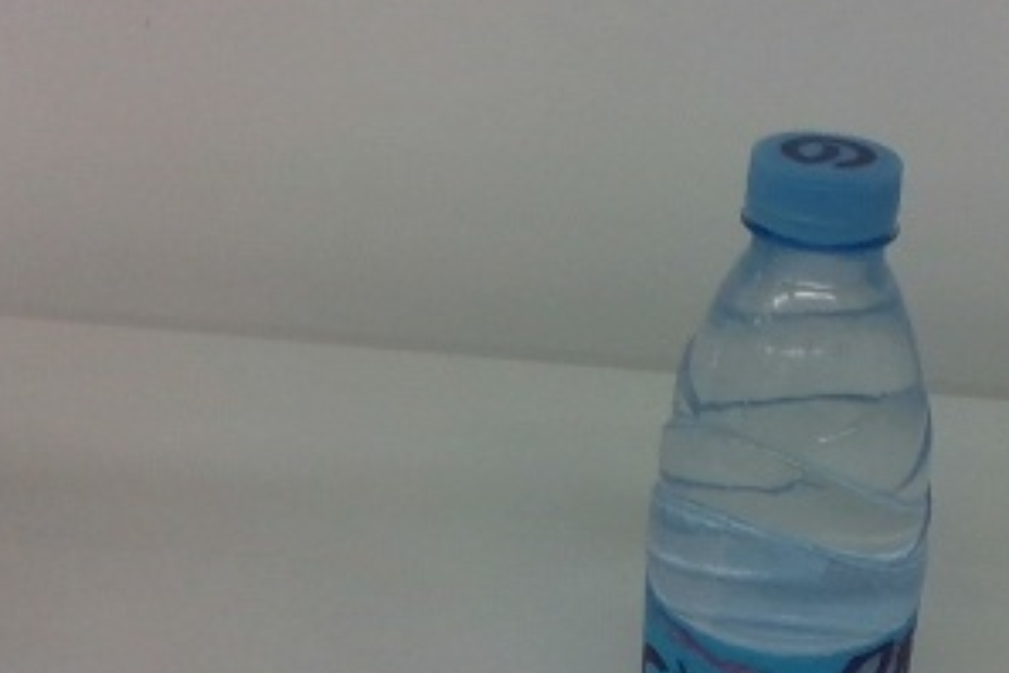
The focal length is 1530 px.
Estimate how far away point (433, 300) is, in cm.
63.7
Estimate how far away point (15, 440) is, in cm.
52.0
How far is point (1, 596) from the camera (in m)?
0.44
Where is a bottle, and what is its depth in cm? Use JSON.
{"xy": [789, 494], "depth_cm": 32.9}
